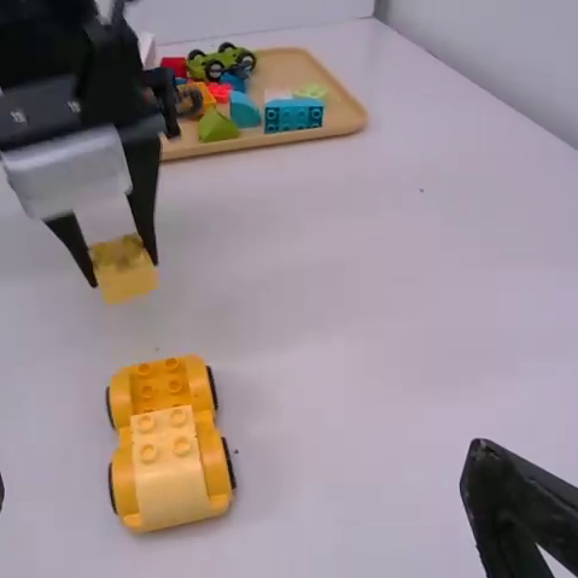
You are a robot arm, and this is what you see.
### Is the paler yellow block near column 167, row 465 positioned to the left or right of the gripper in this frame?
left

### Please report the distance between the lens and the paler yellow block near column 167, row 465. Measure in centimetres.
22.0

